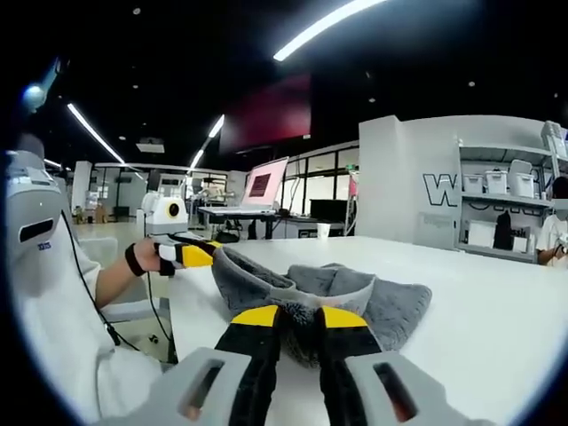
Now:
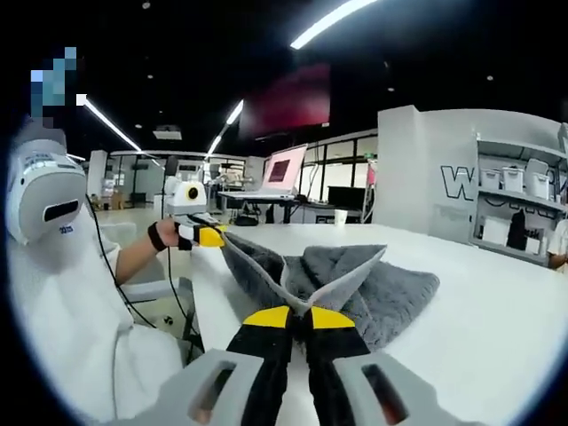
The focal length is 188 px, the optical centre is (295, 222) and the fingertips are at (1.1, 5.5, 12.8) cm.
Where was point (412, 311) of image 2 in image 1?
[407, 327]
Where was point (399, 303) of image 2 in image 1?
[394, 321]
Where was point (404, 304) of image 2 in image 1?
[398, 322]
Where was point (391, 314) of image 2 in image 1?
[387, 333]
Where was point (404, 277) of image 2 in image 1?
[395, 291]
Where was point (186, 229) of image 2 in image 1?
[167, 249]
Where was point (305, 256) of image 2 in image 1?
[291, 274]
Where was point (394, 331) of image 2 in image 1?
[392, 349]
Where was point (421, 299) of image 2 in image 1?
[415, 314]
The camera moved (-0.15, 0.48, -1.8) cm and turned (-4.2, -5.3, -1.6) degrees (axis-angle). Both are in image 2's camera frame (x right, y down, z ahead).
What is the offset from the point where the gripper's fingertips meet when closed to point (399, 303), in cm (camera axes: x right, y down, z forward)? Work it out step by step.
In image 1: (394, 321)
Lens distortion: too large to triangulate
Depth by eye ≈ 20.2 cm
Right of the camera ≈ 13.7 cm
Down from the camera ≈ 10.8 cm
Offset = (right, down, depth) - fingertips = (13.7, 10.8, 20.2) - (1.1, 5.5, 12.8) = (12.6, 5.3, 7.4) cm
If I closed now, would that point be between the fingertips? no
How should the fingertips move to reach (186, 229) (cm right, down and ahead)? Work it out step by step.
In image 1: (167, 249)
Lens distortion: too large to triangulate
Depth by eye ≈ 26.6 cm
Right of the camera ≈ -17.5 cm
Down from the camera ≈ 1.2 cm
Offset = (right, down, depth) - fingertips = (-17.5, 1.2, 26.6) - (1.1, 5.5, 12.8) = (-18.6, -4.3, 13.8) cm
If I closed now, would that point be between the fingertips? no
